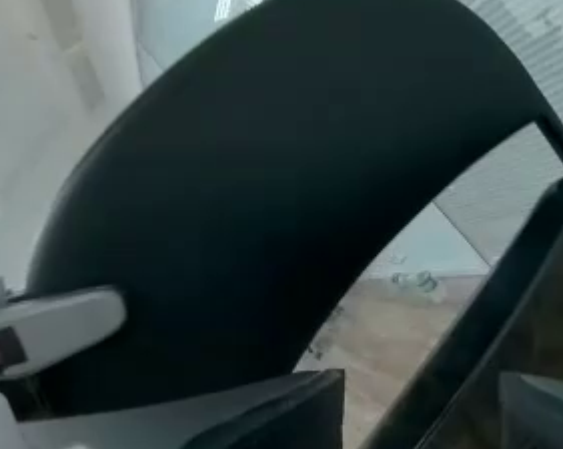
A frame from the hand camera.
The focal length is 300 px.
the point at (351, 147) observed depth: 204 mm
lens-to-backrest at (287, 181) distance: 203 mm
the point at (471, 101)–the backrest at (287, 181) distance: 159 mm
Distance (the point at (457, 145), the point at (303, 33)): 141 mm
lens-to-point at (303, 33) distance: 198 mm
viewer distance to the point at (357, 185): 205 mm
the point at (285, 145) z distance from camera: 202 mm
